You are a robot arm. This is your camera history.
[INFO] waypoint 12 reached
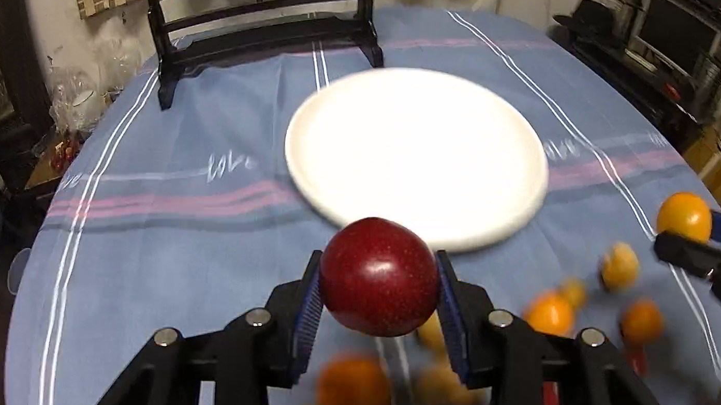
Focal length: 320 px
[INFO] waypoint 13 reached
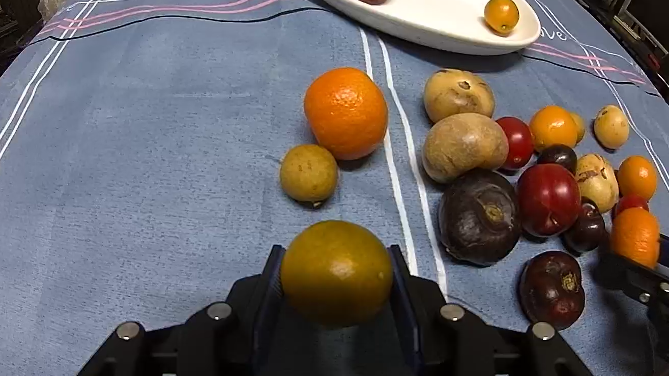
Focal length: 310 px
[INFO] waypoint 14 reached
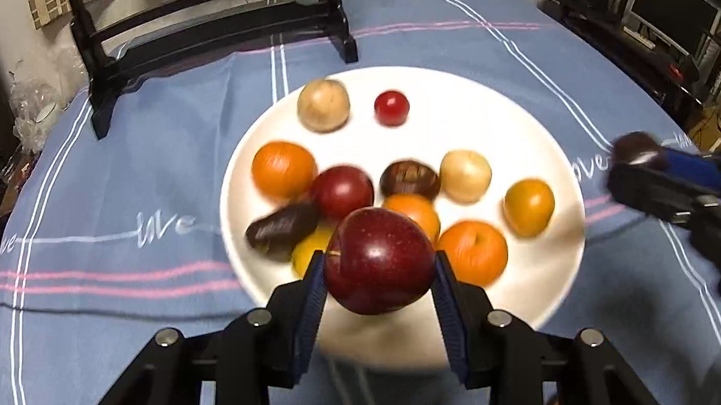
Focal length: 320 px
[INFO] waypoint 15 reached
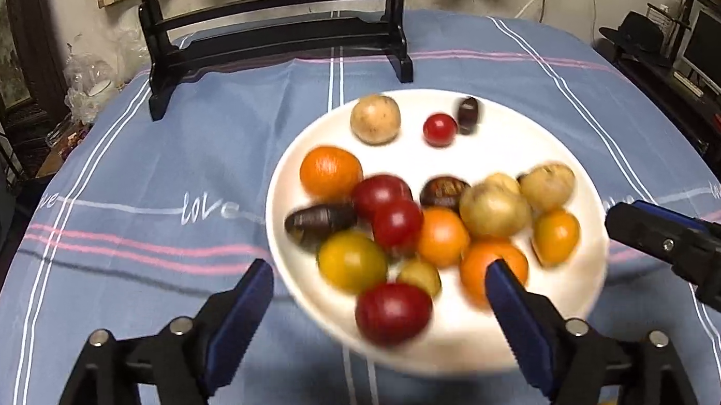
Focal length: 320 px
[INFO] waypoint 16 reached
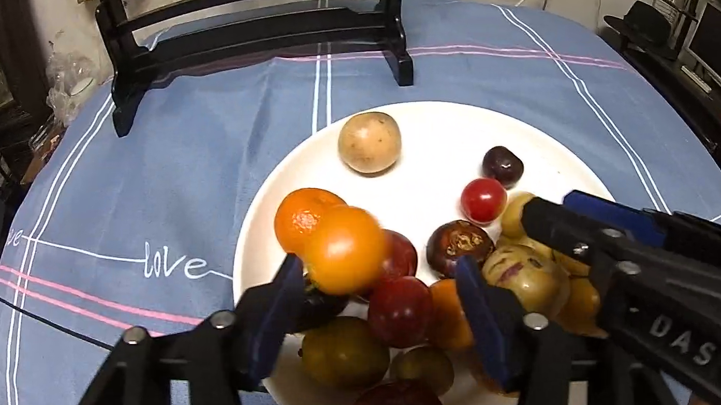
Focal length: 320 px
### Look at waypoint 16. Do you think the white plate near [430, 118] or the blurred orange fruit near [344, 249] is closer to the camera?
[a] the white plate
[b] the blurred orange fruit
[b] the blurred orange fruit

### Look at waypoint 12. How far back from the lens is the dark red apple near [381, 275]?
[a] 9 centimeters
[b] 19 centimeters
[a] 9 centimeters

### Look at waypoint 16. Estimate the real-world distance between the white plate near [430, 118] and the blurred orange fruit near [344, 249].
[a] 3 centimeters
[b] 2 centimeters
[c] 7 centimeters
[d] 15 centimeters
[d] 15 centimeters

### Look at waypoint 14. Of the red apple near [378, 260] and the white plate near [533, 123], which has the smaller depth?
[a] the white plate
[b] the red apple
[b] the red apple

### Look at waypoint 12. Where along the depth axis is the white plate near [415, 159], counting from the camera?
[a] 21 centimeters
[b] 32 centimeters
[b] 32 centimeters

